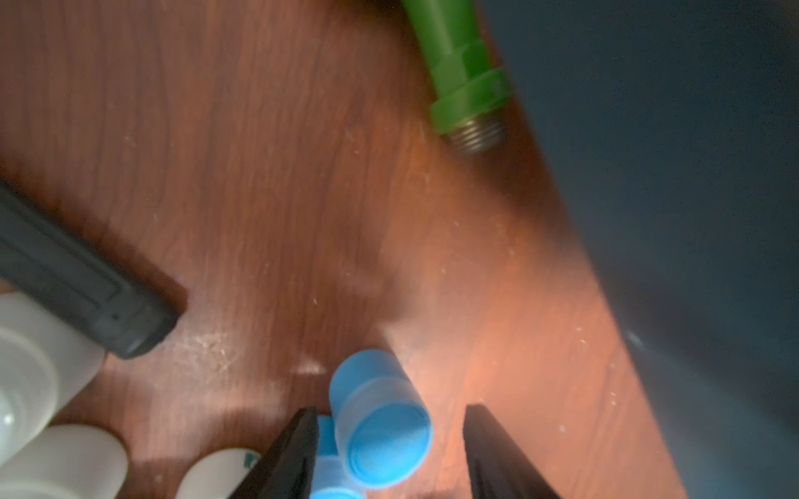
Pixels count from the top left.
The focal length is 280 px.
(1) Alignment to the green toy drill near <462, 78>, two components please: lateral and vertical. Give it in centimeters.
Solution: Right by 2.2 centimetres, then up by 9.5 centimetres
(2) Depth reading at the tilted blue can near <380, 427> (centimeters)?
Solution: 9.3 centimetres
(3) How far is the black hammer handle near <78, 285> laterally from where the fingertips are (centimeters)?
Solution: Left by 8.8 centimetres
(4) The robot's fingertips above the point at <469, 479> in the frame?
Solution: Yes
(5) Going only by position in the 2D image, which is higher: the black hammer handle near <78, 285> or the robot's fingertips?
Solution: The black hammer handle near <78, 285>
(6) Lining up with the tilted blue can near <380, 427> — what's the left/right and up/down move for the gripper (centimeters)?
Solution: Left by 0.5 centimetres, then down by 0.2 centimetres
